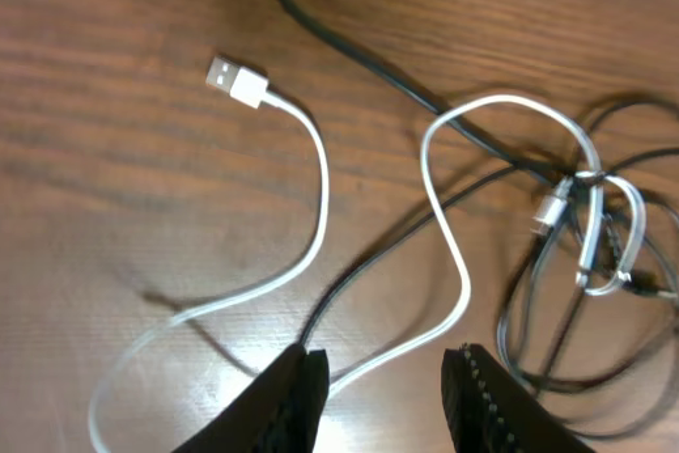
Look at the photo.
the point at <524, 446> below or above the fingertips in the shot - below
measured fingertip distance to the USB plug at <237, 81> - 6 in
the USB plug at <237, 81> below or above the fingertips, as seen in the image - above
